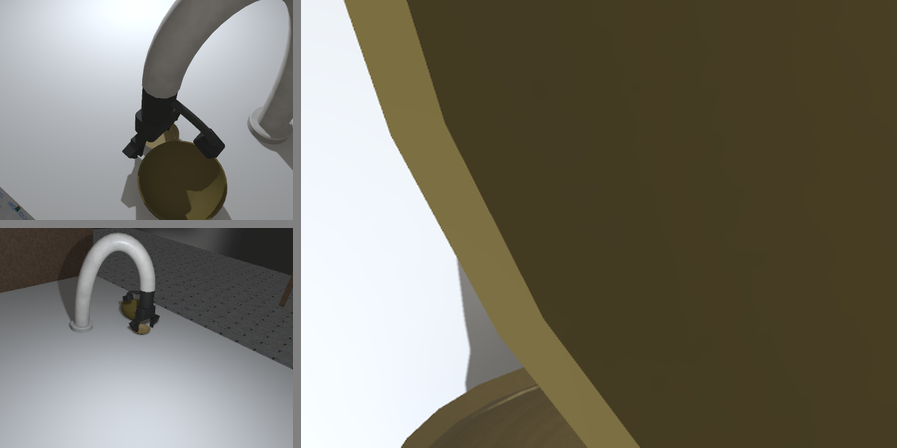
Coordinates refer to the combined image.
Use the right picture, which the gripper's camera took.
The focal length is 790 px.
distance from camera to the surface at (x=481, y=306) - 11.9 cm
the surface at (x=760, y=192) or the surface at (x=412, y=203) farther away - The surface at (x=412, y=203)
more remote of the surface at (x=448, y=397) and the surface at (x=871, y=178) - The surface at (x=448, y=397)
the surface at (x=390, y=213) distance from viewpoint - 11.4 cm
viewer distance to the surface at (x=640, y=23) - 6.4 cm
